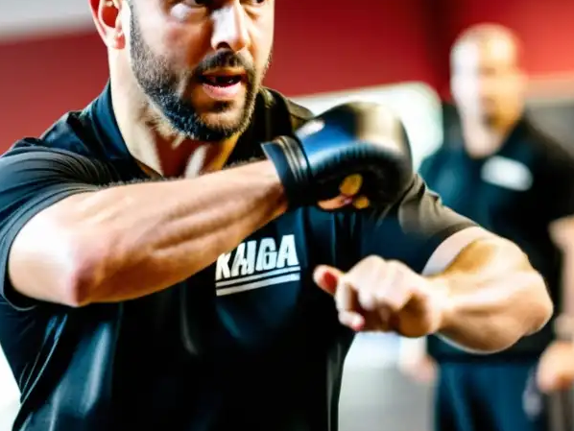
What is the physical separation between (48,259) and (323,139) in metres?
0.32

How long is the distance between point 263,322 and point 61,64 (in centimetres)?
356

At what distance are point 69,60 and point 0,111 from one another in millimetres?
3693

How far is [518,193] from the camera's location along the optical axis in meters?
2.67

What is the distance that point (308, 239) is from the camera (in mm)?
1357

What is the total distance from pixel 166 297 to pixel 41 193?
0.77ft

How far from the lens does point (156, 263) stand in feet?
3.45

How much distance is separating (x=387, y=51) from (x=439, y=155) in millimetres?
4445

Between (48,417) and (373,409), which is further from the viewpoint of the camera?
(373,409)

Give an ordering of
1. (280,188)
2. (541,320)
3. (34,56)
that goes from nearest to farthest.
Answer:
(280,188)
(541,320)
(34,56)

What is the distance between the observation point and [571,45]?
7689 mm

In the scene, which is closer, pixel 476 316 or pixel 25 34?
pixel 476 316

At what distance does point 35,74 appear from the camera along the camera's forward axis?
5.37 meters

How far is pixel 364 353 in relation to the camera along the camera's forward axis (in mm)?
8313

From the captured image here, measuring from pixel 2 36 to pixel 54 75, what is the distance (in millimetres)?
938

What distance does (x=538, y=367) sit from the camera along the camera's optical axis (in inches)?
103

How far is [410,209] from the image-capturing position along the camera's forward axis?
134cm

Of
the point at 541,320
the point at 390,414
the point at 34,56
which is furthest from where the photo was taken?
the point at 390,414

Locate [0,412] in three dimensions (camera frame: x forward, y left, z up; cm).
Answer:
(778, 218, -150)

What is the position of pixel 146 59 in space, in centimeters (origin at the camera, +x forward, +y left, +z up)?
(118, 16, 18)

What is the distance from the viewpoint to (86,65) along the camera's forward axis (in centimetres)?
457

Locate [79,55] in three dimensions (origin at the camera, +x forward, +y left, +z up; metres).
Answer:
(4.60, 0.95, 0.73)

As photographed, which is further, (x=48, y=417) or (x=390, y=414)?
(x=390, y=414)
